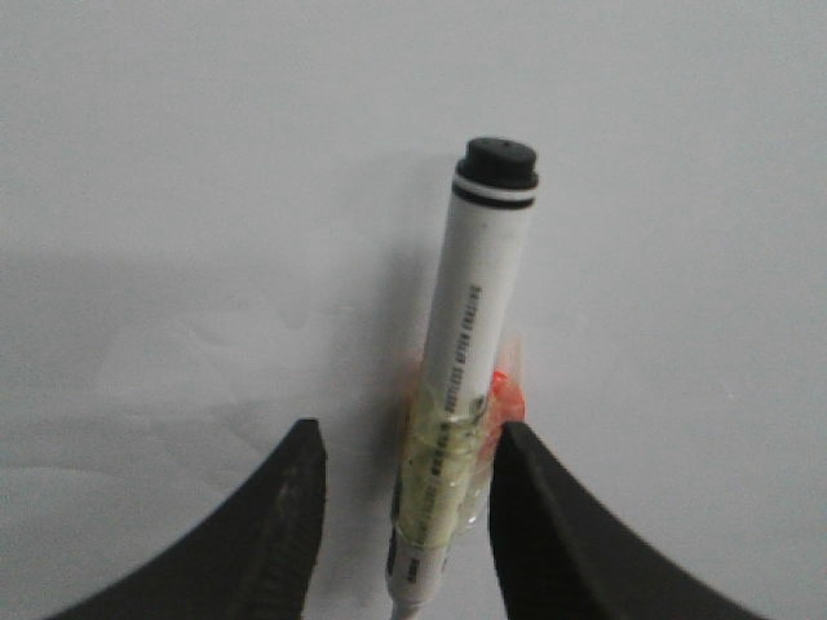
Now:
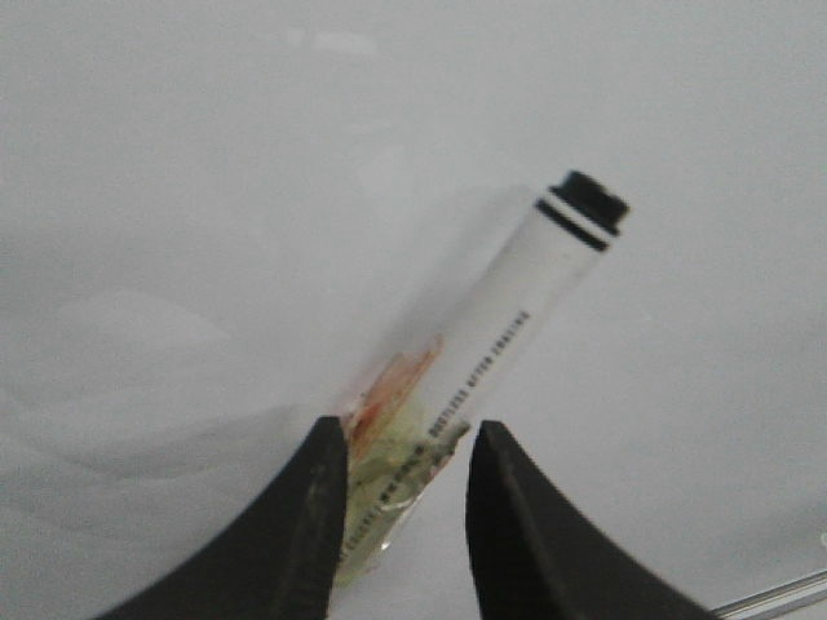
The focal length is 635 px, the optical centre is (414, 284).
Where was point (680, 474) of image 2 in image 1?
[760, 559]
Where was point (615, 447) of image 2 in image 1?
[701, 523]
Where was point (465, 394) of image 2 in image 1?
moved
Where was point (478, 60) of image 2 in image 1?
[621, 185]
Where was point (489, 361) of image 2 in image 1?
moved
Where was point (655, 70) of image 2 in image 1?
[768, 201]
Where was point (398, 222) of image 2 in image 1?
[539, 303]
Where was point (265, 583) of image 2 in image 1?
on the gripper
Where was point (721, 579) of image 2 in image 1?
out of view
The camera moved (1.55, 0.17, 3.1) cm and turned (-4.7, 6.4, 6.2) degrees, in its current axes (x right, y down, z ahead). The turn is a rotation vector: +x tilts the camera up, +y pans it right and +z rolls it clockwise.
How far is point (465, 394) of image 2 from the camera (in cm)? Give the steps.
Same point in image 1: it moved, so can't triangulate
Depth ~ 12.8 cm
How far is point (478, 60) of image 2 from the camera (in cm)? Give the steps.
Same point in image 1: (621, 185)
Lens distortion: small
Corrected for the turn = (621, 185) rotated by (4.7, -6.4, -6.2) degrees = (534, 117)
Parallax in y = 117 - 60 = 57 px
Pixels from centre = 117 - 284 = -167 px
Depth = (focal length * move down - pixels from centre * move ahead) / parallax = (635 * 0.17 - (-167) * 3.1) / 57 = (107.95 - (-517.7)) / 57 = 625.65 / 57 = 11.0 cm
